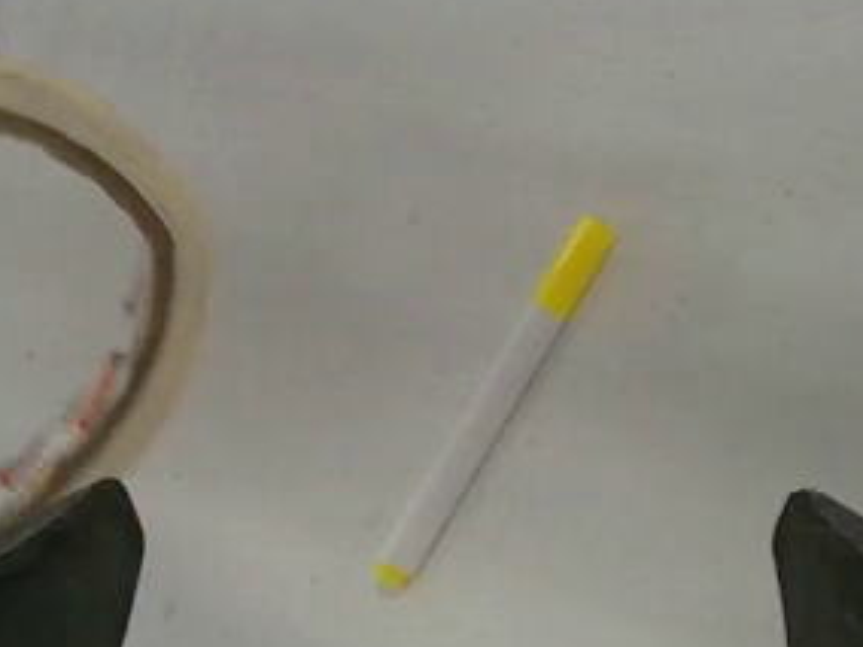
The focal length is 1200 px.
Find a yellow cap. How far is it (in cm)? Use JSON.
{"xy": [569, 277], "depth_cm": 34.4}
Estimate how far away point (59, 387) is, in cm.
44.0
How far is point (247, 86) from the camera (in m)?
0.43
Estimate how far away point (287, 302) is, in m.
0.40
